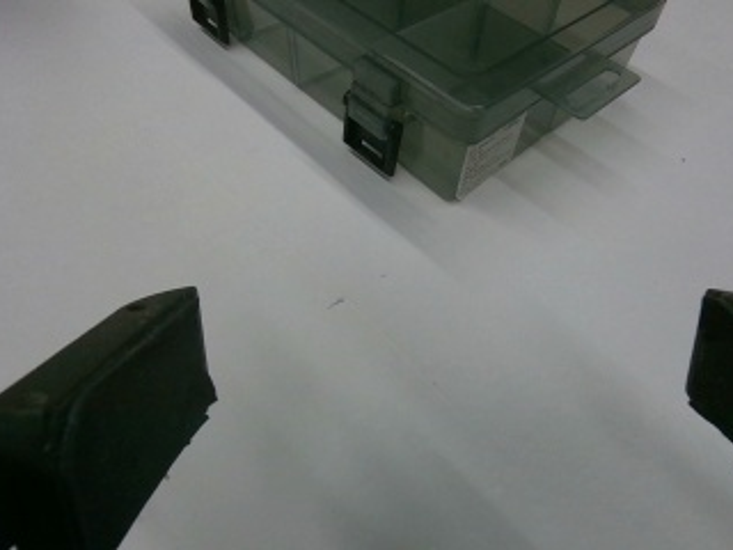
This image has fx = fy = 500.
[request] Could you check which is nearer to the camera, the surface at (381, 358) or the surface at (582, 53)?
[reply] The surface at (381, 358).
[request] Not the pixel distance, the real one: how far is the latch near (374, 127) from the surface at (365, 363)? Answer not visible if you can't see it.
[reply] ~8.6 centimeters.
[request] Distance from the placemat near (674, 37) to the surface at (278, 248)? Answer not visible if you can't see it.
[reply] not visible
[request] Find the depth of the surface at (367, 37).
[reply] ~17.7 centimeters.
